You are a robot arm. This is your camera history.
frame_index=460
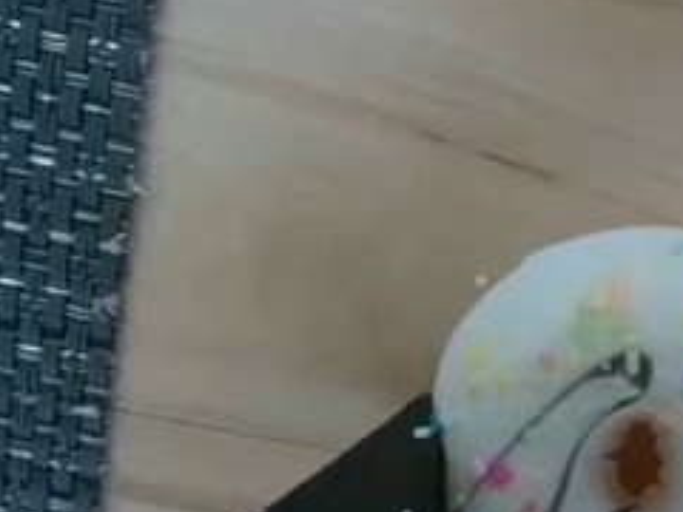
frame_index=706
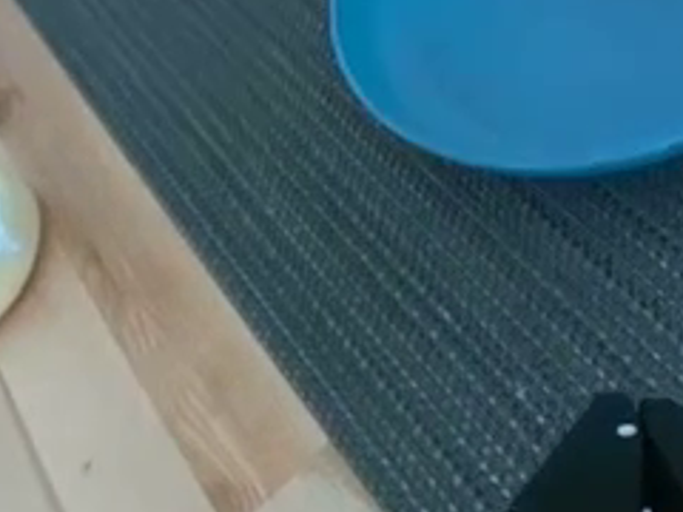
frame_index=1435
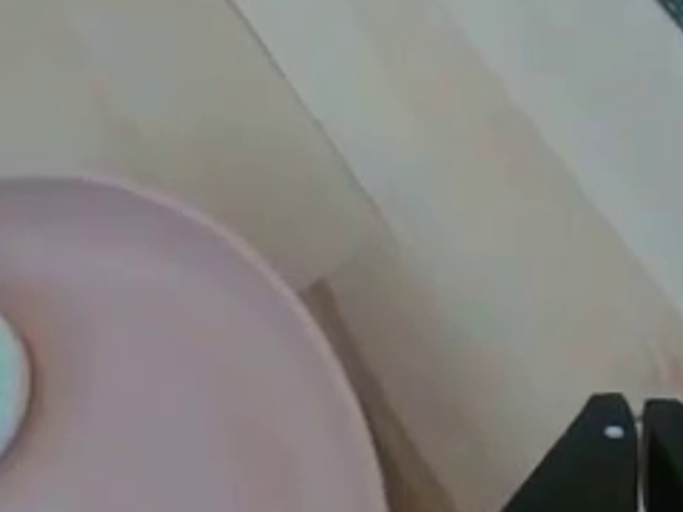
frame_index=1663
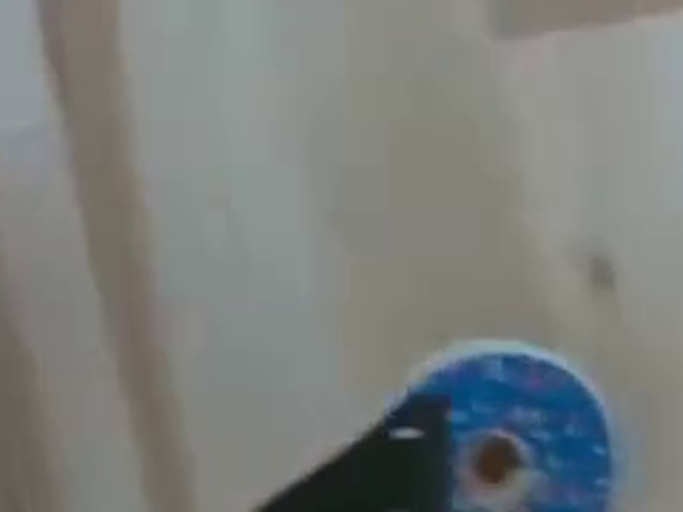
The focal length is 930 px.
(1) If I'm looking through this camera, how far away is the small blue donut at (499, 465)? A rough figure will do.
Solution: The depth is 17 centimetres.
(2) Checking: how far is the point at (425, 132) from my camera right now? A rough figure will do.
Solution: I'd estimate 19 centimetres.
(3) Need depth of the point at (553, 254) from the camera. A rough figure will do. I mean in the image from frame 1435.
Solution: The point at (553, 254) sits about 22 centimetres away.
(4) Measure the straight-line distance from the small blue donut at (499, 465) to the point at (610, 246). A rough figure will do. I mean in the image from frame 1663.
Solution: Close to 5 centimetres.
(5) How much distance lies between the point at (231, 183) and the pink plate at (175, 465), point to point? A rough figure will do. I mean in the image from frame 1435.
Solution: 7 centimetres or so.
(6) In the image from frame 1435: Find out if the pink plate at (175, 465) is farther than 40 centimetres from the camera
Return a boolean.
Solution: False
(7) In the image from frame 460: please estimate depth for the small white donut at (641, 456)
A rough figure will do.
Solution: I'd estimate 9 centimetres.
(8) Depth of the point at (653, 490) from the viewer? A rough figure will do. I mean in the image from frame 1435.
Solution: Close to 8 centimetres.
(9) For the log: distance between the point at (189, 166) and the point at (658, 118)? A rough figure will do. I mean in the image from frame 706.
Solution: About 19 centimetres, straight-line.
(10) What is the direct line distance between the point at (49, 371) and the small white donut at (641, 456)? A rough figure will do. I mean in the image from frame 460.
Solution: ~7 centimetres
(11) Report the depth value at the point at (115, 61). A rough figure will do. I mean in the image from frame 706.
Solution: Estimated at 45 centimetres.
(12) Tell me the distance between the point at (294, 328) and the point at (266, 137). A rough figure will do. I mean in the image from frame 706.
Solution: They're about 9 centimetres apart.
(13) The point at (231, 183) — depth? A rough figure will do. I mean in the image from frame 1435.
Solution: Looks like 26 centimetres.
